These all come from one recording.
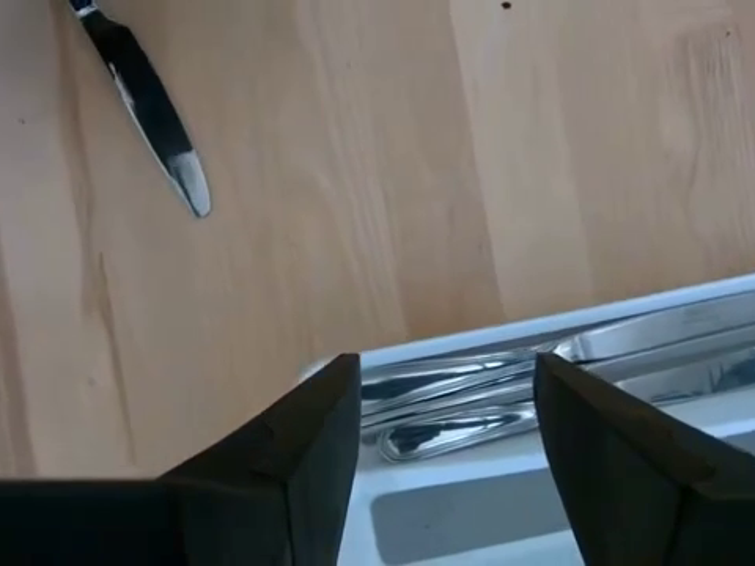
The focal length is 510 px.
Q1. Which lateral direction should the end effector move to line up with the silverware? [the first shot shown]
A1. left

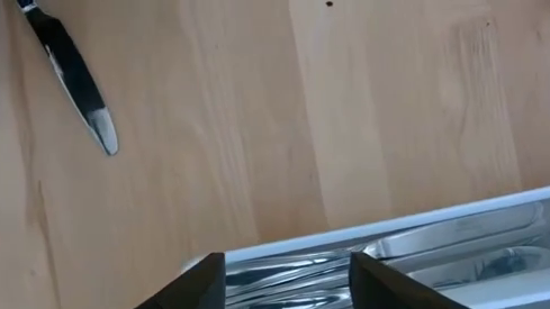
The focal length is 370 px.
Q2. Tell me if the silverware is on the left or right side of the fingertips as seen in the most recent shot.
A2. left

